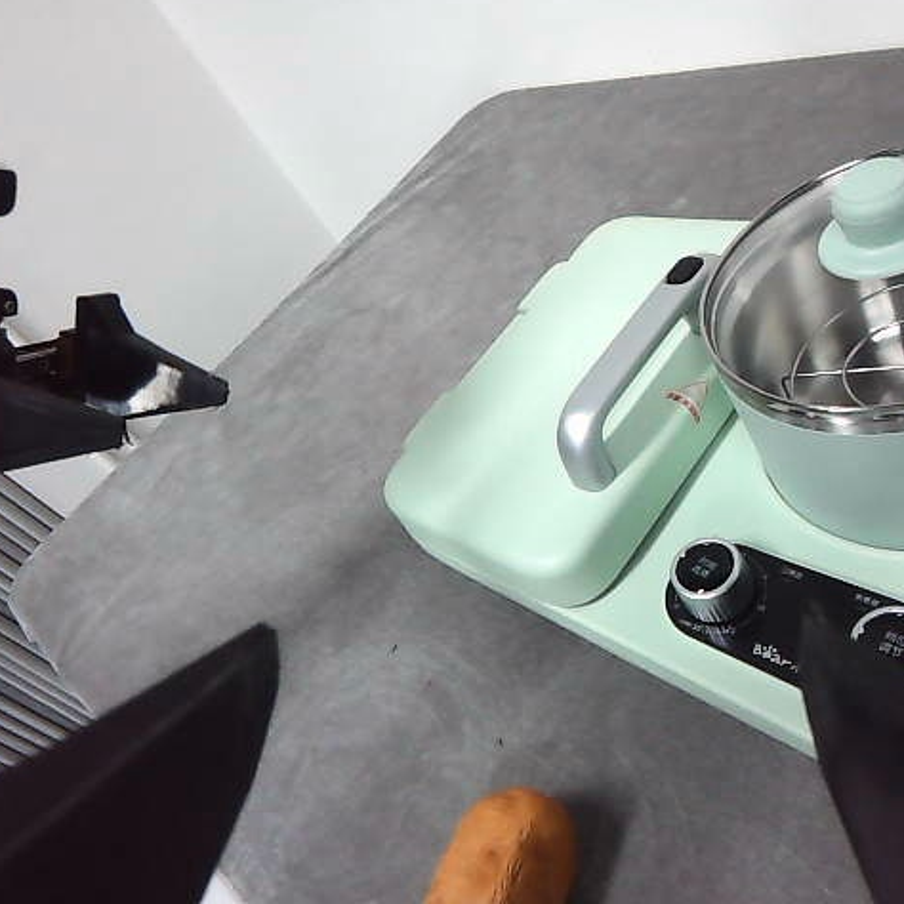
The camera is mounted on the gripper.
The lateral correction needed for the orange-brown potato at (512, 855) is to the left.
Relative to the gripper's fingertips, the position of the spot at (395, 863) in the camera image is lower.
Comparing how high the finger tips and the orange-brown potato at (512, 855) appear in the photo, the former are higher.
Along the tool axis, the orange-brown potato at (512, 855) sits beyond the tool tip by 17.3 cm.
